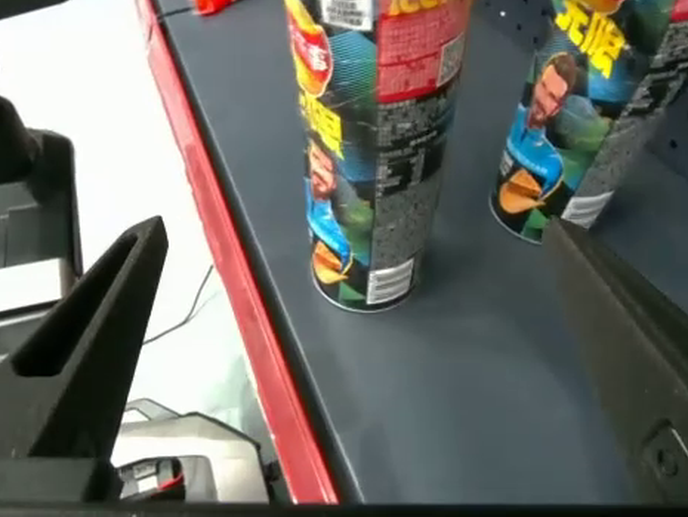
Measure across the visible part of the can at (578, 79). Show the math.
Actual span: about 6.8 cm
Endpoints: (535, 54), (656, 126)
Span in the image = sqrt((656 - 535)^2 + (126 - 54)^2) = 141 px
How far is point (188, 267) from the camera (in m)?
1.434
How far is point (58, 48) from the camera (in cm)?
215.3
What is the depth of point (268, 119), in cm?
40.5
